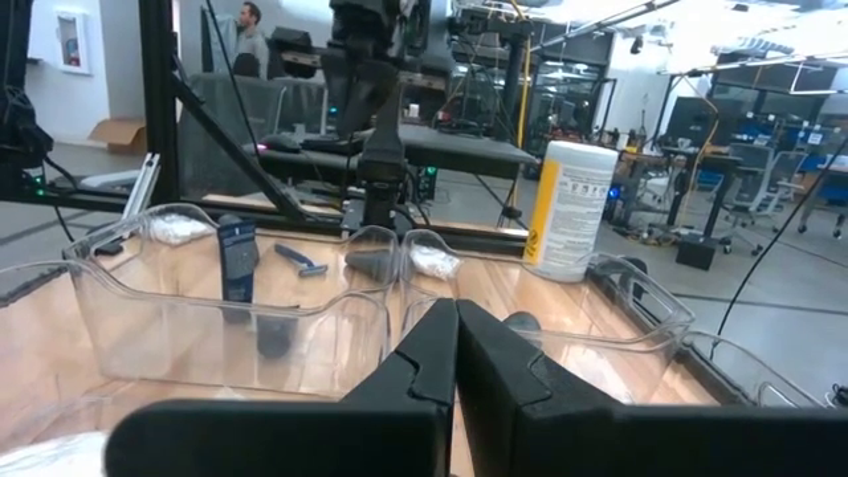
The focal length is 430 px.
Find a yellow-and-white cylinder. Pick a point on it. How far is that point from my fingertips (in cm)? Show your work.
Where the fingertips would meet: pixel (462, 316), depth: about 10.9 cm
Yellow-and-white cylinder: pixel (578, 170), depth: about 64.1 cm
Forward = object depth - fingertip depth = 64.1 - 10.9 = 53.2 cm
Right of the fingertips: about 22.5 cm
Down from the fingertips: about -12.7 cm
Total distance = sqrt(forward^2 + right^2 + down^2) = sqrt(53.2^2 + 22.5^2 + (-12.7)^2) = 59.1 cm
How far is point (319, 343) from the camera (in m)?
0.339
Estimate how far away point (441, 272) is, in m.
0.626
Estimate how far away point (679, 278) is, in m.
3.781
